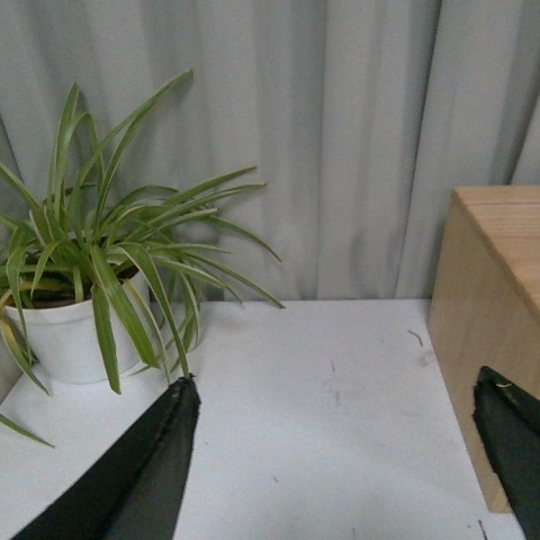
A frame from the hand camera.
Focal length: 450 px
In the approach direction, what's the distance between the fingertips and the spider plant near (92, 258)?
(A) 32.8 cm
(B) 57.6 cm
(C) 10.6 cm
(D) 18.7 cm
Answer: A
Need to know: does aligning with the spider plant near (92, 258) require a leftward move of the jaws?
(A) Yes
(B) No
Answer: A
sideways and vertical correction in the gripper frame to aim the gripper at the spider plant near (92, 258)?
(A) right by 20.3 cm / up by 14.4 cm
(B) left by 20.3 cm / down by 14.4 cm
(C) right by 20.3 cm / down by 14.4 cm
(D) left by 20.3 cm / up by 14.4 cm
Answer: B
